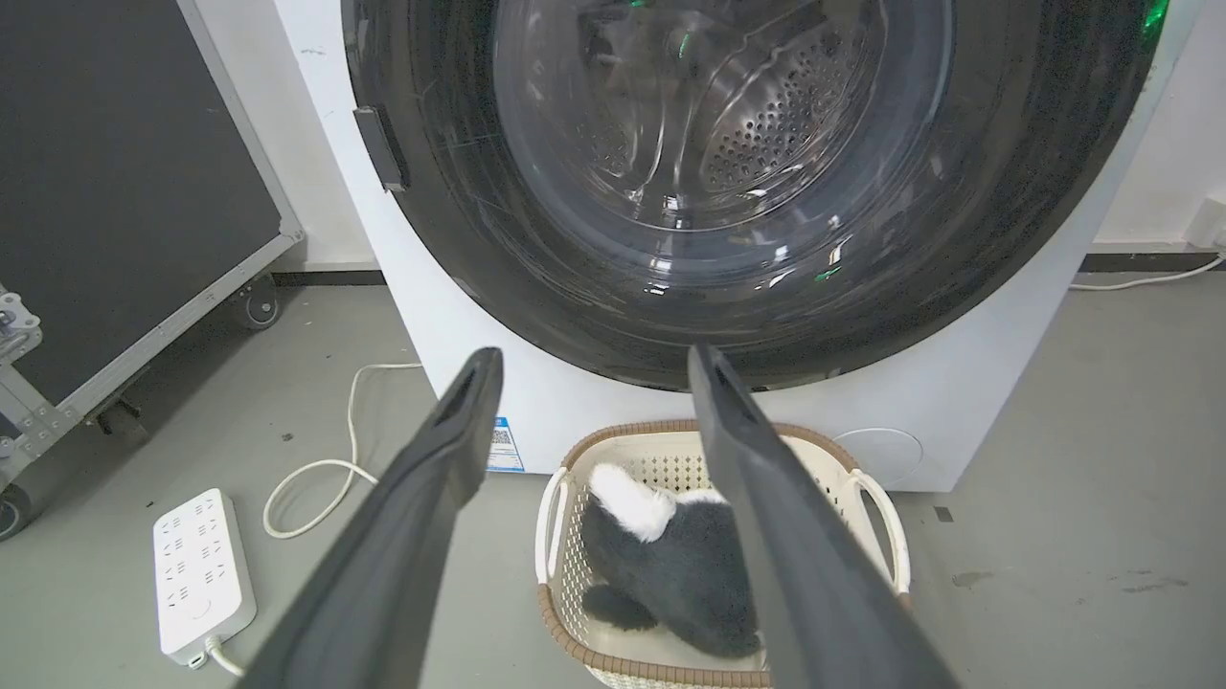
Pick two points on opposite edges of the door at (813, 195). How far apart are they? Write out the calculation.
Real size ≈ 47.3 cm
Opposite edges: (395, 195), (1081, 195)
Apparent size = 1081 − 395 = 686 px
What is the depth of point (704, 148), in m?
0.38
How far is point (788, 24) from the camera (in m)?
0.31
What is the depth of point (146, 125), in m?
0.75
